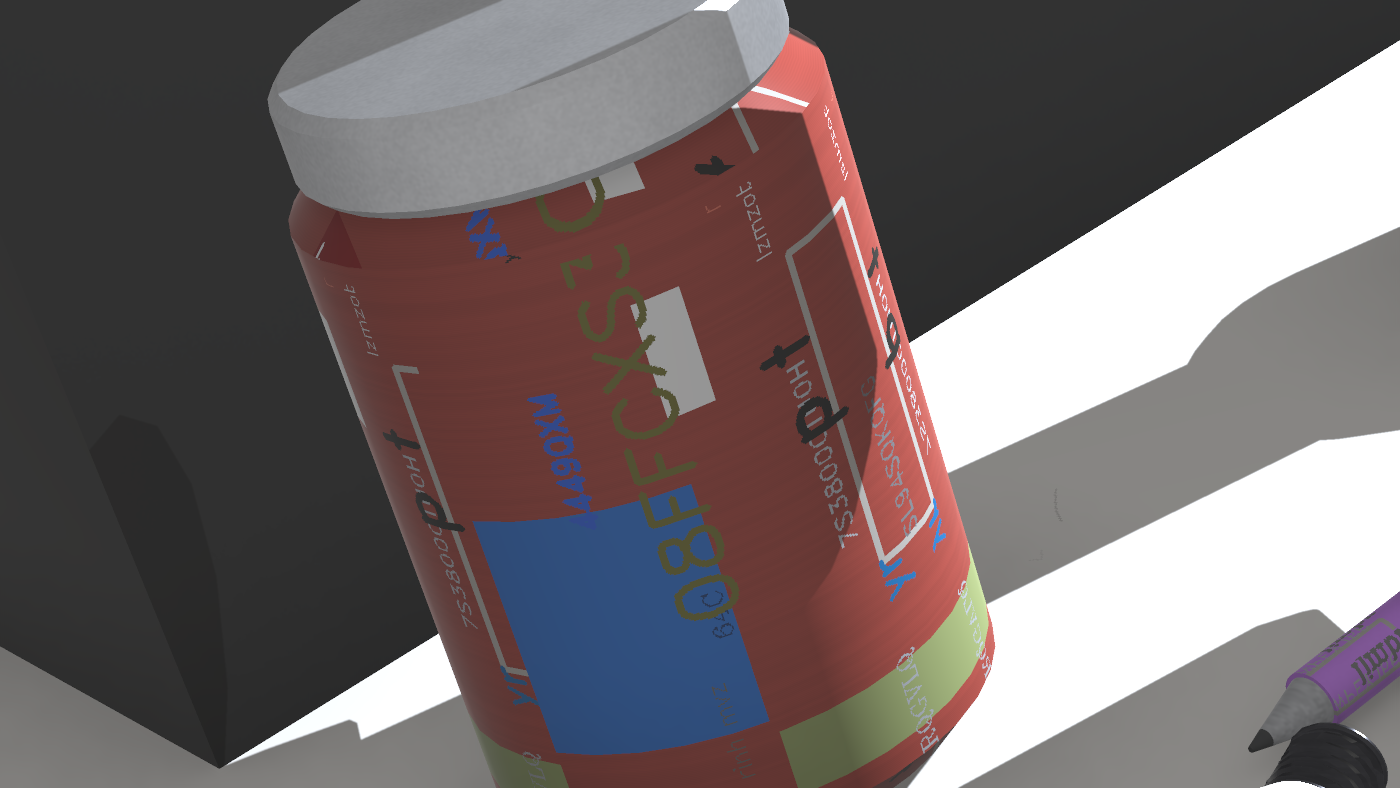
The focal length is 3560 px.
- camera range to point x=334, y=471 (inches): 23.1
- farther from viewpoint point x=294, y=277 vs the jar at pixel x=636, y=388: point x=294, y=277
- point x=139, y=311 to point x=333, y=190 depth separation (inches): 3.1
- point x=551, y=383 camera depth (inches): 18.8
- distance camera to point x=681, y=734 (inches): 19.7
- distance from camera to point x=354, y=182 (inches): 18.8
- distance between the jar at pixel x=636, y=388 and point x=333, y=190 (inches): 1.9
